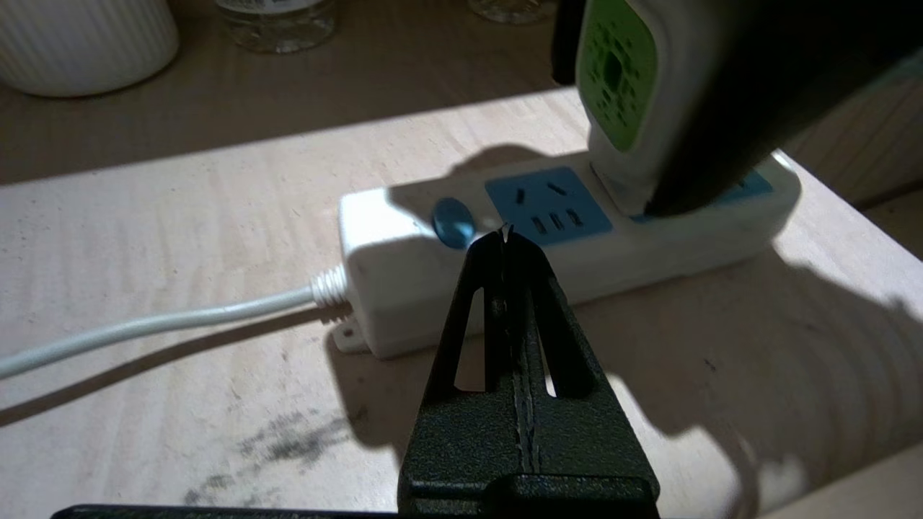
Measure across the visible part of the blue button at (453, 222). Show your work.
Actual size ≈ 1.2 cm
Edges: (435, 232), (471, 214)
Apparent size = √((471 − 435)² + (232 − 214)²) = 40 px
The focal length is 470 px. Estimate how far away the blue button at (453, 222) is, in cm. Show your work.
Distance = focal length × actual size ÷ apparent size = 470 × 1.2 ÷ 40 = 14.1 cm
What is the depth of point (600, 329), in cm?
15.6
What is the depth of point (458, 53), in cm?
27.0
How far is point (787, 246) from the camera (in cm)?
18.3
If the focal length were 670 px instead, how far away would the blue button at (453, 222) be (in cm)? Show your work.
Distance = focal length × actual size ÷ apparent size = 670 × 1.2 ÷ 40 = 20.1 cm
